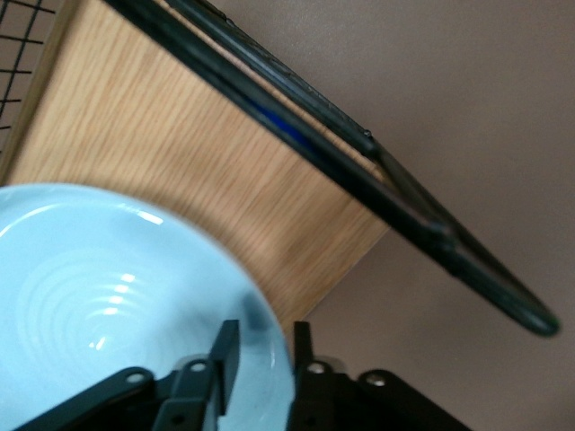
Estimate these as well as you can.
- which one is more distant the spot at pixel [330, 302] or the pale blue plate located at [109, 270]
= spot at pixel [330, 302]
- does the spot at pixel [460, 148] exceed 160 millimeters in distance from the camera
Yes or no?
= yes
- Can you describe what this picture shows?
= A shiny light blue plate sits near a black gripper's fingers, beside a wood-grain surface crossed by dark rails, with a plain brownish-grey surface around it.
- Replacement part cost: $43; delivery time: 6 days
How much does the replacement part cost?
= $43
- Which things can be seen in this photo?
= blue plate, wooden surface, dark rails, black grid, gripper fingers
